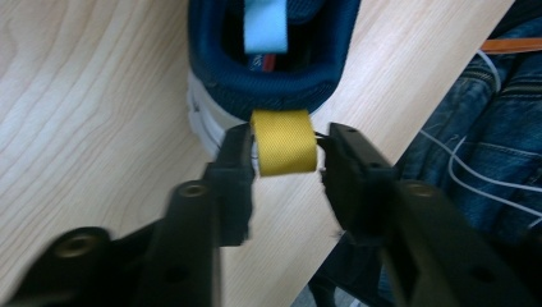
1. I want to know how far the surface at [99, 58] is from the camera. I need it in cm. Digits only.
17.2
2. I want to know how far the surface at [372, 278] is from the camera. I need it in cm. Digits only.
32.1
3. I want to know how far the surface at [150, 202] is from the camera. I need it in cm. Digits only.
18.6
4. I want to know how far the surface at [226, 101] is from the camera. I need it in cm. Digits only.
10.9
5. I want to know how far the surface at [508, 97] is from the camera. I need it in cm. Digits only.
24.2
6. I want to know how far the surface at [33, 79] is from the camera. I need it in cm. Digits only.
16.6
